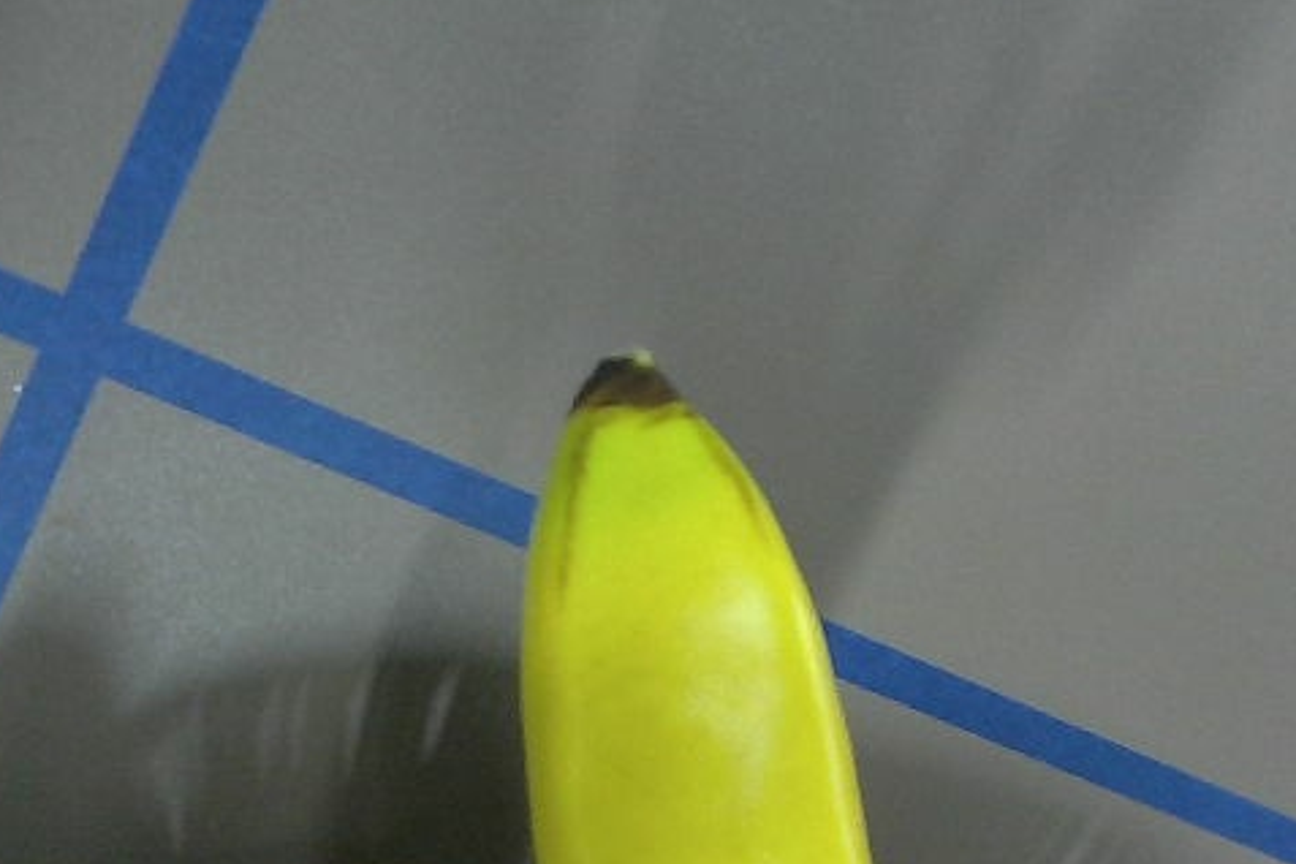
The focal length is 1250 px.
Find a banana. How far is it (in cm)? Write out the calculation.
Location: (694, 786)
Opposite edges: (524, 742), (834, 699)
Size in the image = √((834 − 524)² + (742 − 699)²) = 313 px
Real size ≈ 3.3 cm
Depth = focal length × real size / size in the image = 1250 × 3.3 / 313 = 13.2 cm
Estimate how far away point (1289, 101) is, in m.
0.23
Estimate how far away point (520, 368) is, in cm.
21.8
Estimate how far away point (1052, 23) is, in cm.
21.8
